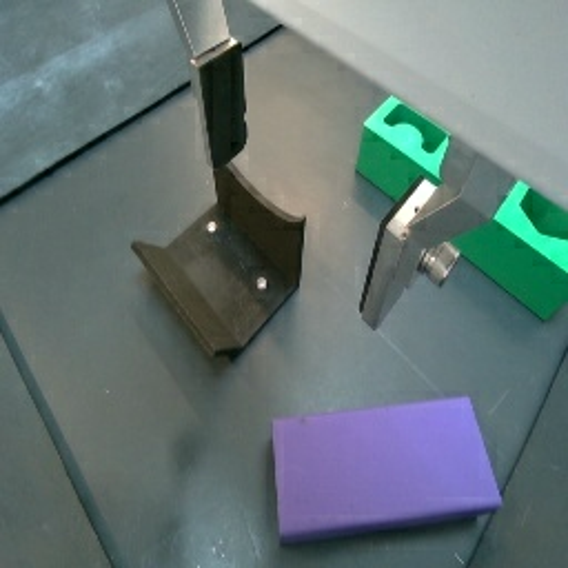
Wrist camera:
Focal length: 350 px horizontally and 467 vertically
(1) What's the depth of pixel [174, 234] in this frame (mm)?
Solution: 370 mm.
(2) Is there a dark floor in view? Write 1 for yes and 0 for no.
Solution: 1
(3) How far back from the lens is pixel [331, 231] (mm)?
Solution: Maybe 376 mm.
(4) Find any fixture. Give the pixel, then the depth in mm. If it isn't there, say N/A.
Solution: [222, 278], 338 mm
